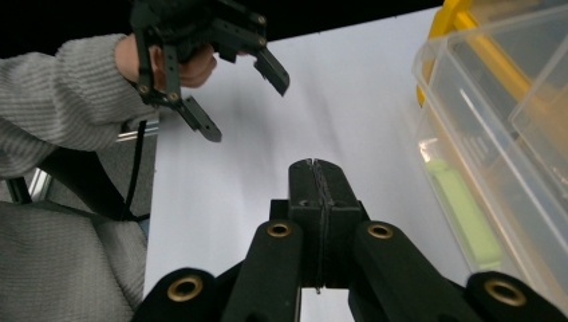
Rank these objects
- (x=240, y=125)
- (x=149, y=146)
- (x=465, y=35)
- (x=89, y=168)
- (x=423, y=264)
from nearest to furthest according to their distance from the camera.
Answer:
(x=423, y=264), (x=465, y=35), (x=240, y=125), (x=89, y=168), (x=149, y=146)

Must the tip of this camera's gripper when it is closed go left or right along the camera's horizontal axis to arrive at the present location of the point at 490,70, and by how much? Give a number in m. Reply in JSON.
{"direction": "right", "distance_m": 0.158}

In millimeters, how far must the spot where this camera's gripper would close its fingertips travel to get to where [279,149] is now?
241

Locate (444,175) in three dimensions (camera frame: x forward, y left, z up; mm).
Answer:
(312, -173, -15)

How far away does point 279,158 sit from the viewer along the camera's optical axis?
0.35 metres

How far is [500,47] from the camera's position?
226 mm

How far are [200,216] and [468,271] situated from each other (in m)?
0.27

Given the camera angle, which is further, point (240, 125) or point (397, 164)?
point (240, 125)

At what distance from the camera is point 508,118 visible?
0.22 meters

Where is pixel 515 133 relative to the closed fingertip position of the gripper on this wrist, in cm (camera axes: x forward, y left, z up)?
(11.1, -17.0, 2.8)

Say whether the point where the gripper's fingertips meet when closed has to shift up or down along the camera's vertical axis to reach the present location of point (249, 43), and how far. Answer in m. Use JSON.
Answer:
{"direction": "up", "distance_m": 0.109}

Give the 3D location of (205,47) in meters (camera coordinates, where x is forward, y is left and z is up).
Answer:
(0.287, 0.077, 0.112)

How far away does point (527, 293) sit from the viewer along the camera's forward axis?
0.185ft

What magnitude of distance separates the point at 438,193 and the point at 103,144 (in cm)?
38.7

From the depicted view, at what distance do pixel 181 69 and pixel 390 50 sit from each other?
0.987 ft

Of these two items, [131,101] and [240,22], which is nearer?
[240,22]

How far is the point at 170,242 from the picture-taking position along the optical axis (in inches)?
11.98

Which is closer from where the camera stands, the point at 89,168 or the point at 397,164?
the point at 397,164

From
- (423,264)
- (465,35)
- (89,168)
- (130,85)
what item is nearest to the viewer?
(423,264)

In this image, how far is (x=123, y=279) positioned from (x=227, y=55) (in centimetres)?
29.4

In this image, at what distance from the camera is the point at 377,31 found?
0.45 m

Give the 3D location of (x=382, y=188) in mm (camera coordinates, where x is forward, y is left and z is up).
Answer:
(311, -106, -30)

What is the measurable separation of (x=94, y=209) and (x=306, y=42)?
1.570 feet

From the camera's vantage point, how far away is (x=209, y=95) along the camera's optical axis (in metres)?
0.41

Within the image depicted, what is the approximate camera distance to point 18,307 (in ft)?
0.94

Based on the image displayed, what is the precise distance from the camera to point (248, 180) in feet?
1.10

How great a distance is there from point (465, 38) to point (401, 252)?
26.3cm
